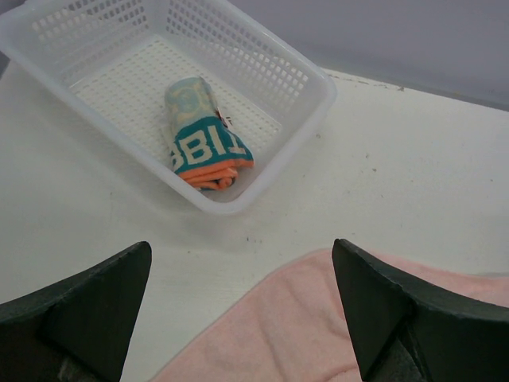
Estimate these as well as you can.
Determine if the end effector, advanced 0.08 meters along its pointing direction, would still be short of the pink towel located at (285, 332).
no
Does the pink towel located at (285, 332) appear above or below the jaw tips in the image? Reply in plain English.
In the image, the pink towel located at (285, 332) is below the jaw tips.
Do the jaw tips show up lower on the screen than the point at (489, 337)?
No.
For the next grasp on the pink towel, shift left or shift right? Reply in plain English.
Hmm, right.
